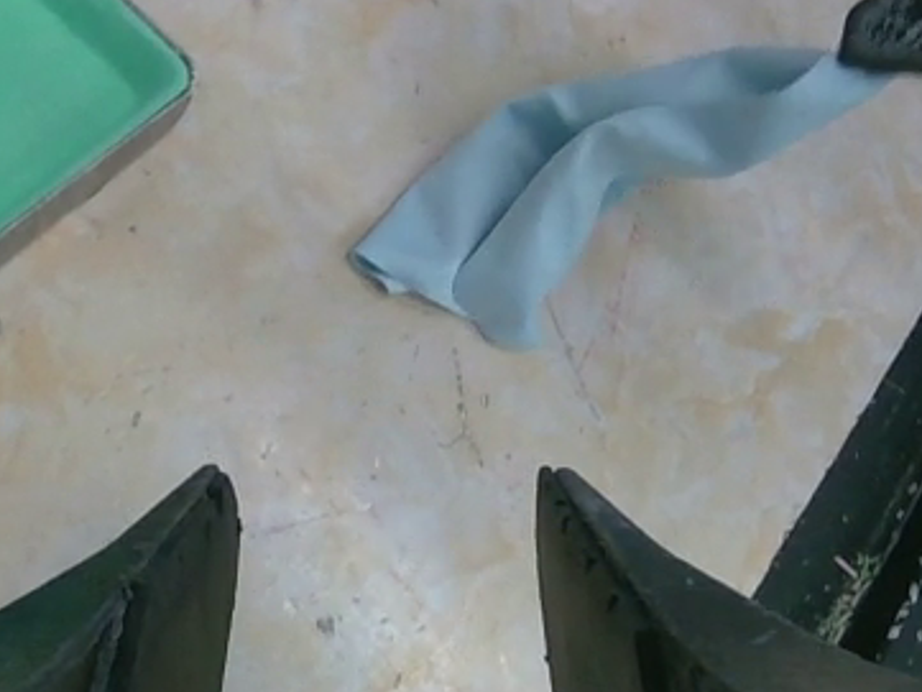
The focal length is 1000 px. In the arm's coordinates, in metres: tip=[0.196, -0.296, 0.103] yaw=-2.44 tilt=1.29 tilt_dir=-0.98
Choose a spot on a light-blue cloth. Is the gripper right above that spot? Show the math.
Light-blue cloth: at (489, 231)
Going straight down, the gripper lands at: (257, 596)
Error right in the picture ≈ 0.056 m
Error up in the picture ≈ 0.099 m
Picture right, in the arm's axes = (cos(yaw), sin(yaw)) = (cos(-2.44), sin(-2.44)) = (-0.764, -0.645)
Picture up, in the arm's axes = (-sin(yaw), cos(yaw)) = (0.645, -0.764)
Move = error right × picture right + error up × picture up = 0.056 × (-0.764, -0.645) + 0.099 × (0.645, -0.764) = (0.021, -0.112) m
New position = tip + move = (0.196, -0.296) + (0.021, -0.112) = (0.217, -0.408) m
Length of the move = √(0.021² + (-0.112)²) = 0.114 m
Lined up (within 0.02 m)? 0.114 ≥ 0.02, so no
